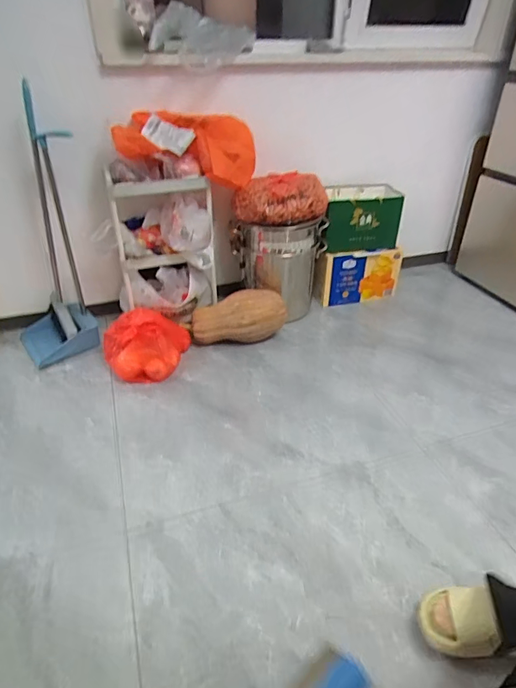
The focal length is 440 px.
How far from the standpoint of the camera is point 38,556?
3.069 ft

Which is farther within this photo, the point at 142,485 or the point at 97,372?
the point at 97,372

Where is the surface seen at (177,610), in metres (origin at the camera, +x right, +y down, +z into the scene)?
(-0.155, 0.514, 0.849)

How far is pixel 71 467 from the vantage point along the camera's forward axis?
3.676ft

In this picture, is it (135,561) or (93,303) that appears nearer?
(135,561)

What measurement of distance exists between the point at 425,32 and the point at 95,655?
80.13 inches

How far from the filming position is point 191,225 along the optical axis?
1.37m

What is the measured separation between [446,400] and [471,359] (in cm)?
26.6

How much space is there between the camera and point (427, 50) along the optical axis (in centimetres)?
155.2

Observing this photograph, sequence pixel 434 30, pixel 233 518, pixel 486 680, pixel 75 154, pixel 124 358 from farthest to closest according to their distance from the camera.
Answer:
pixel 434 30 > pixel 124 358 > pixel 75 154 > pixel 233 518 > pixel 486 680

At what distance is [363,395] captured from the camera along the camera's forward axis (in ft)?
4.41

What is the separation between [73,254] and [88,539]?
869mm

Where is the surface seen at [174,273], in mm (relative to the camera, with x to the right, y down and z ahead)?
(-259, -221, 1371)

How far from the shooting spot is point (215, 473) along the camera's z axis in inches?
43.58

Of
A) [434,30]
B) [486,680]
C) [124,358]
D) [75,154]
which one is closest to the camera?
[486,680]

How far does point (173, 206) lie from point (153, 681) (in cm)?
116.2

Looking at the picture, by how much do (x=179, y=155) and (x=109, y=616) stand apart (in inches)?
45.33

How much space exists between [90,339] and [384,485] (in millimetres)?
1015

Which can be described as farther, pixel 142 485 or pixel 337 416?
pixel 337 416

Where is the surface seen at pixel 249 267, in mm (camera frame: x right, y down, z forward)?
(-29, -276, 1585)

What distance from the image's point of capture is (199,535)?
0.97 metres

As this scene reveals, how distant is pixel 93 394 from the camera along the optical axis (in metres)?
1.32

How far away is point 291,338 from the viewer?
156.3cm
